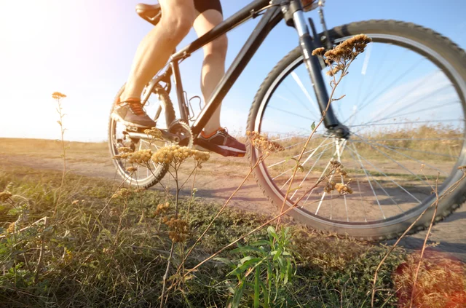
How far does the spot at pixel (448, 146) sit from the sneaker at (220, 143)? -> around 2.9 feet
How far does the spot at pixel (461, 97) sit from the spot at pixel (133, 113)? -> around 3.9 feet
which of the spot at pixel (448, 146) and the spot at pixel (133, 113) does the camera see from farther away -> the spot at pixel (133, 113)
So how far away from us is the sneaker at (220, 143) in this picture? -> around 4.4 feet
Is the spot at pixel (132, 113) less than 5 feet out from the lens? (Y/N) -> Y
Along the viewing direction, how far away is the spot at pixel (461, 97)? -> around 2.4 feet
